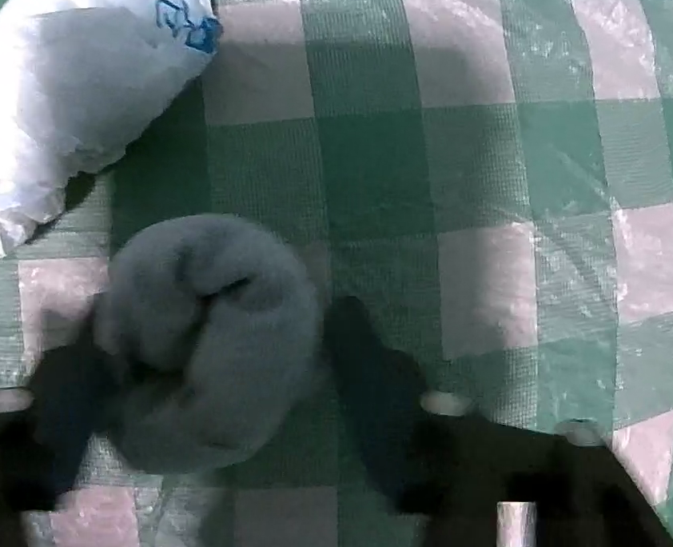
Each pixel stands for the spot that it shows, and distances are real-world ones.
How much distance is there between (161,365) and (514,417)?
99 mm

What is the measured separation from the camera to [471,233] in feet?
0.433

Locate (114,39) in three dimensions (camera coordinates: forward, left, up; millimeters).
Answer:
(86, 45, 48)

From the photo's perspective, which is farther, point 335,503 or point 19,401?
point 335,503

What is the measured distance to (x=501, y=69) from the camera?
0.128m

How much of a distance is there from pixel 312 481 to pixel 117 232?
8.8cm

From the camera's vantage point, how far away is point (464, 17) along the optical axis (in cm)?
12.5

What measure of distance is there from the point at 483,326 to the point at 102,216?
109 millimetres

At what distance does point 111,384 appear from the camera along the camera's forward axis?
0.092m

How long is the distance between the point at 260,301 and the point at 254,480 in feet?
0.217

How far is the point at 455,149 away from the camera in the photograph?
130mm

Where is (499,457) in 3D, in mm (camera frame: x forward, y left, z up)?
(75, -28, -31)

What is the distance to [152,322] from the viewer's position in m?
0.091

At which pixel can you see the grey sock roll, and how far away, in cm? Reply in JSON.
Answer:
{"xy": [216, 349], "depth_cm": 8.9}

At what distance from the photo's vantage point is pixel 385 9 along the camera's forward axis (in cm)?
12.3

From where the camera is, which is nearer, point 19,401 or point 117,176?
point 19,401

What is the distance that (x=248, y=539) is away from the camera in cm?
12.8
